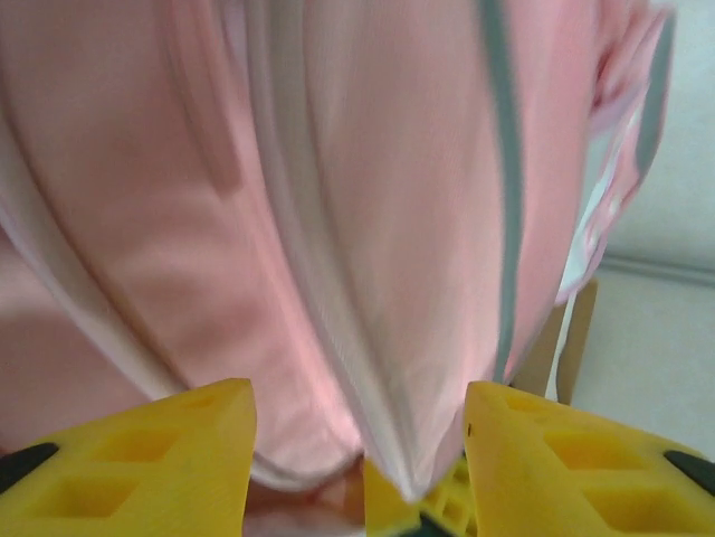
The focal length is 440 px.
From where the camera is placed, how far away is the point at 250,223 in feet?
0.40

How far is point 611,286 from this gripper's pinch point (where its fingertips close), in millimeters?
840

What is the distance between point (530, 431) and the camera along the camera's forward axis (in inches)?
2.73

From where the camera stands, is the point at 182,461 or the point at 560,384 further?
the point at 560,384

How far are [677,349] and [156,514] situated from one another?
33.59 inches

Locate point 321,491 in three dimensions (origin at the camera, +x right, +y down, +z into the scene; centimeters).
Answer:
(-1.6, 10.2, 19.6)

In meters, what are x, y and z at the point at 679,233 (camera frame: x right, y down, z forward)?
(0.501, -0.051, 0.669)

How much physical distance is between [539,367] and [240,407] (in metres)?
0.54

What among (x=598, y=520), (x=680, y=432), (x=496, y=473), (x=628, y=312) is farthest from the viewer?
(x=628, y=312)

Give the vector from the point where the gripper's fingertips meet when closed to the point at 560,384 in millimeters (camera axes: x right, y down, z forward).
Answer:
(338, 165, 626)

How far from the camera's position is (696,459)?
0.06 meters

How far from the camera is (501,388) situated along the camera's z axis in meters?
0.09

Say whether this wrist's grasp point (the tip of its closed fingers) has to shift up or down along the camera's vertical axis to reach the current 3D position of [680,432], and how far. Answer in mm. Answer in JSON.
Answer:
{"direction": "down", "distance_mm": 220}

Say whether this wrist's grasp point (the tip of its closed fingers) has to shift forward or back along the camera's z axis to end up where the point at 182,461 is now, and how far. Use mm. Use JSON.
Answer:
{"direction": "back", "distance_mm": 34}

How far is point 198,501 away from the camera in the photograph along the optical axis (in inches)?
2.54

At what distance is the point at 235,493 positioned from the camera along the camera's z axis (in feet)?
0.27

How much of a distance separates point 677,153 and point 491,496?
611 millimetres

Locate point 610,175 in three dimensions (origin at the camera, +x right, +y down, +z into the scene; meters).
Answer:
(0.145, -0.052, 0.247)

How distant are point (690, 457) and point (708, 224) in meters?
0.73

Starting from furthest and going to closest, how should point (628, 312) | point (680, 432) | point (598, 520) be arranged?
point (628, 312) → point (680, 432) → point (598, 520)

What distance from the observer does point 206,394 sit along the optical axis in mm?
83

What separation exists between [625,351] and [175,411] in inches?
32.67

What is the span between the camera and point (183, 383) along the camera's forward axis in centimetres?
12.4

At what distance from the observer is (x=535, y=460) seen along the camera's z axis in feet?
0.20

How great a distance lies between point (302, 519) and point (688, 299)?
31.31 inches

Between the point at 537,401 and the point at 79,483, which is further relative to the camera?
the point at 537,401

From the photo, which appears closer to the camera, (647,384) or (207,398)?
(207,398)
